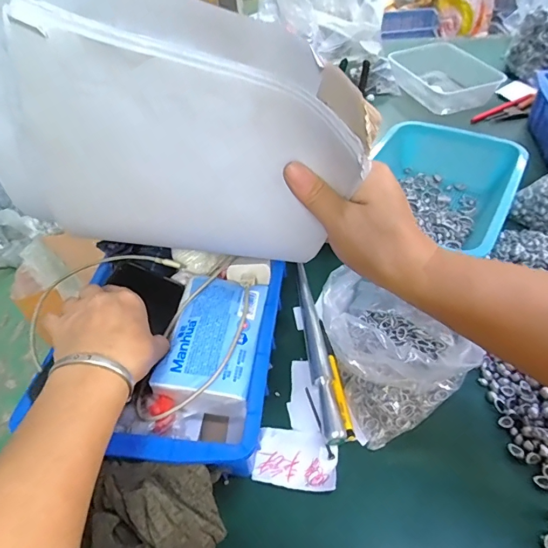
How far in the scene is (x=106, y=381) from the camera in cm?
27.1

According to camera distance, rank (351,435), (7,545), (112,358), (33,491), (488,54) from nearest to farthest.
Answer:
(7,545) → (33,491) → (112,358) → (351,435) → (488,54)

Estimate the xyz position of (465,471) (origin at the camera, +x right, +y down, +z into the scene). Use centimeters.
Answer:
(17.1, 17.6, 36.3)

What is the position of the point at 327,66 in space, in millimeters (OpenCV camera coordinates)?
(28, -109, 213)

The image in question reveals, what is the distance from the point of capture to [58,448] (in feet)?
0.778

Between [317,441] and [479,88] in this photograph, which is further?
[479,88]

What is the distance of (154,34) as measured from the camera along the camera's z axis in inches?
8.57

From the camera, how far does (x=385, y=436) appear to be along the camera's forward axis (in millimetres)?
380

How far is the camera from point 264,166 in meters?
0.275

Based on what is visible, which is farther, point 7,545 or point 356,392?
point 356,392

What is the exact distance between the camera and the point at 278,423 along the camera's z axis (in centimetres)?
40.1

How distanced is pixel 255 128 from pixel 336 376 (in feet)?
0.883

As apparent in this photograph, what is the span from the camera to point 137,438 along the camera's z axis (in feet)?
1.053

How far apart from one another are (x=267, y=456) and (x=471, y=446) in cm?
18.8

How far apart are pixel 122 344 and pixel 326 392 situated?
0.206 meters

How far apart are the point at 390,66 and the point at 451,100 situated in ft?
0.505

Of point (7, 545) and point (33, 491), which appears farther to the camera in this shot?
point (33, 491)

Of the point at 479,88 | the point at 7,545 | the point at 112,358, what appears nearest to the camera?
the point at 7,545

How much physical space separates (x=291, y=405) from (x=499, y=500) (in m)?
0.196

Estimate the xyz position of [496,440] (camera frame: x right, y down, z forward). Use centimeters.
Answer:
(20.5, 15.4, 37.6)

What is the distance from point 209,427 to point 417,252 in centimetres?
25.0

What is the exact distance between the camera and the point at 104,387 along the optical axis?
0.269 m

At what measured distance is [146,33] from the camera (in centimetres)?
21.7
